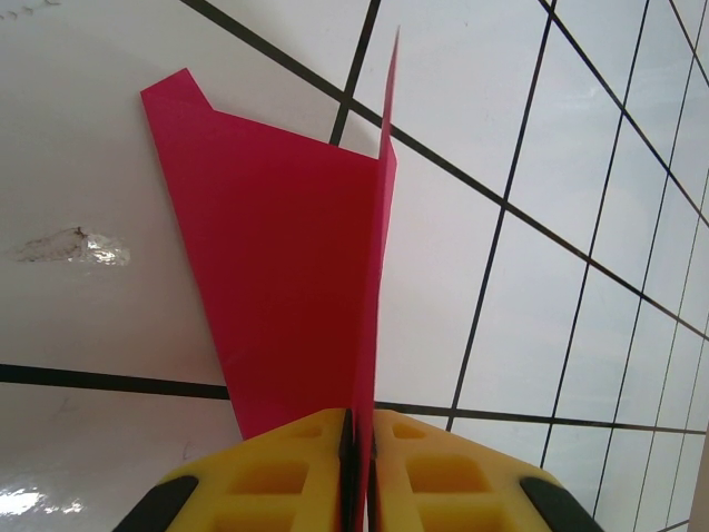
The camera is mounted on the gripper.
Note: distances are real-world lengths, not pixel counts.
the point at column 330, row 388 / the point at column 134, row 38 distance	11.4 centimetres
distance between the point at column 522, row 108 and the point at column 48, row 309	20.6 centimetres
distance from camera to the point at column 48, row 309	10.1 centimetres
